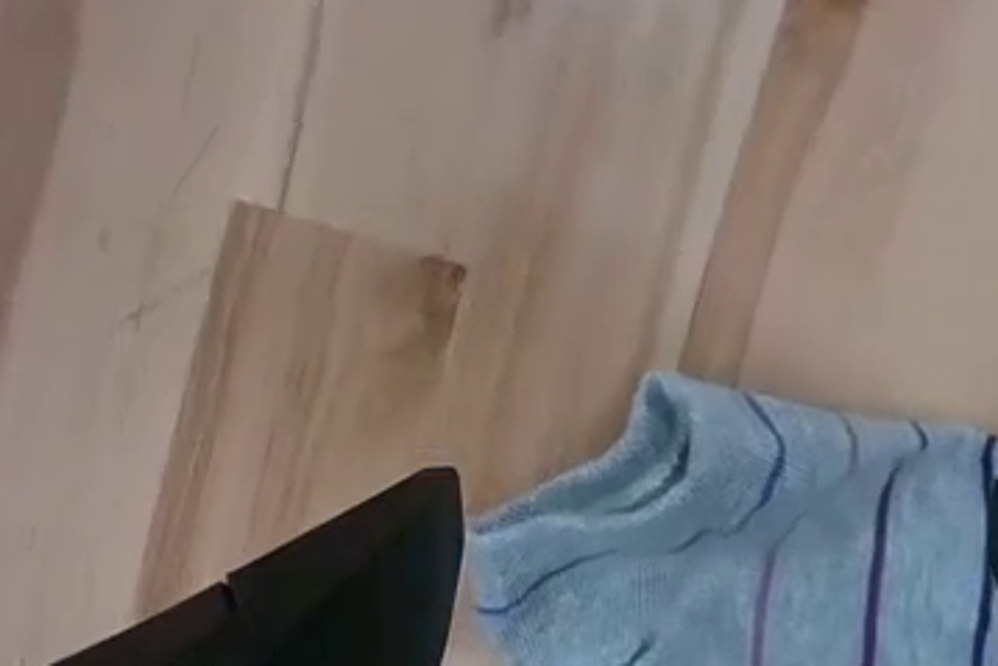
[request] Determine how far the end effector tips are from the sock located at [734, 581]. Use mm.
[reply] 88 mm
